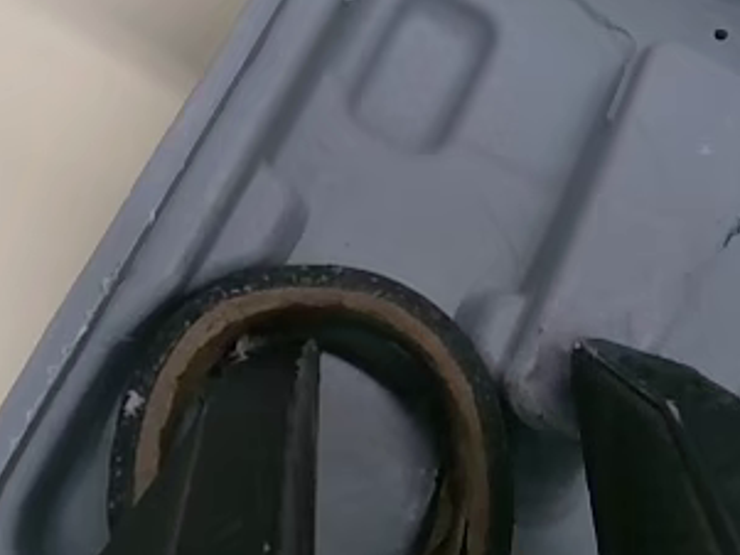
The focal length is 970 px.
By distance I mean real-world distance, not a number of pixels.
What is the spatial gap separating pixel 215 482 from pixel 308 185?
0.047 m

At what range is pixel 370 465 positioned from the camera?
104 mm

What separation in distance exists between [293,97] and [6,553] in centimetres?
5.8

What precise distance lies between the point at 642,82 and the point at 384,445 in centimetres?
5.6

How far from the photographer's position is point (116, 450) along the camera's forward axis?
0.318 ft

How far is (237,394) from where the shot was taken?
89 mm

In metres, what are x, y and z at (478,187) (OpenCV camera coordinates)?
(0.013, -0.011, 0.116)

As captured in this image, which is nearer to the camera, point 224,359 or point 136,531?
point 136,531

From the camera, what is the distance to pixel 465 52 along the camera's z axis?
12.1 cm

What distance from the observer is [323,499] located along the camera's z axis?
0.102 meters

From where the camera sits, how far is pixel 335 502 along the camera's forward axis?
10.2 cm

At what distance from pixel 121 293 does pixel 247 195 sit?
19 millimetres

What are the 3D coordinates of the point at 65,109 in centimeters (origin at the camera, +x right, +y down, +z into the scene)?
(-3.8, -2.1, 12.1)

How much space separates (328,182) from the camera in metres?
0.113

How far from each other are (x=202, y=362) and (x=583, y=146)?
2.15 inches

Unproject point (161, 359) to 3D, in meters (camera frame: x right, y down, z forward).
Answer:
(-0.021, 0.008, 0.098)

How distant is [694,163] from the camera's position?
0.120 m

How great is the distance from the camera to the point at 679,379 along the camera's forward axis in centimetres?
8.3

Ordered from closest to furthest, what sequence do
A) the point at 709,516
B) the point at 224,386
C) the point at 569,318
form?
the point at 709,516 → the point at 224,386 → the point at 569,318

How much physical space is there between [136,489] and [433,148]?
0.053m

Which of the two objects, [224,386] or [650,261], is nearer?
[224,386]

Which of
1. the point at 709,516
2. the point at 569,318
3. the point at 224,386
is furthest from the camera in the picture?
the point at 569,318
